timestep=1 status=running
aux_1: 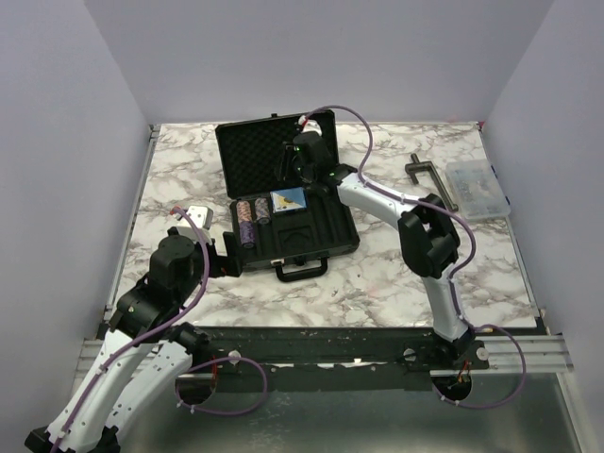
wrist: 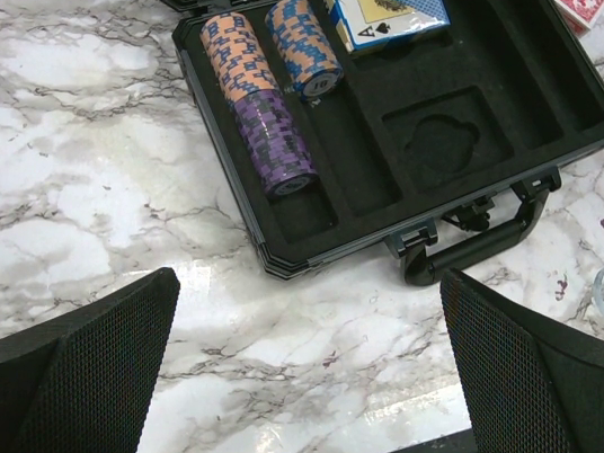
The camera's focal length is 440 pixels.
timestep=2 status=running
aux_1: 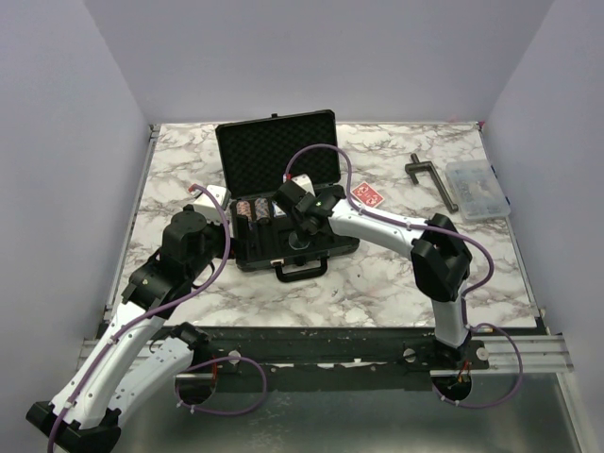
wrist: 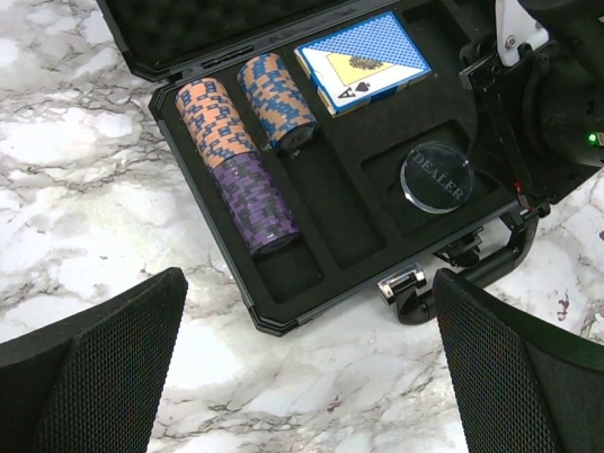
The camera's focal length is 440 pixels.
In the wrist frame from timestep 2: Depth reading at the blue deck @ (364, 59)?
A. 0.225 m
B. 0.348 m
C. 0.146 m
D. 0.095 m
B
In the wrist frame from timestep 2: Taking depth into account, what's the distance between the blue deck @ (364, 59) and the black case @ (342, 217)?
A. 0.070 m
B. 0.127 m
B
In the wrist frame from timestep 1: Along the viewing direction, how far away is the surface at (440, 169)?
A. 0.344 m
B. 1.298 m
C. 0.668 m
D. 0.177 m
A
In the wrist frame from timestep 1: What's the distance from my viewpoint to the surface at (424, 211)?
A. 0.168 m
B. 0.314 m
B
